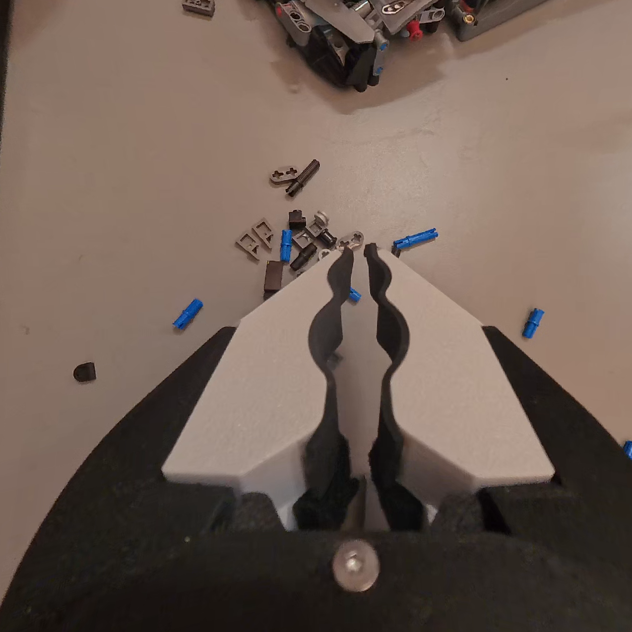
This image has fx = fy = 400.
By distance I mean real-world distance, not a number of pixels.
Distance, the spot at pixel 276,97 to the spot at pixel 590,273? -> ~20 centimeters.
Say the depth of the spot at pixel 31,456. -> ~19 centimeters.
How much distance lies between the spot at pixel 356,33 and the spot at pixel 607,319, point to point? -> ~19 centimeters.
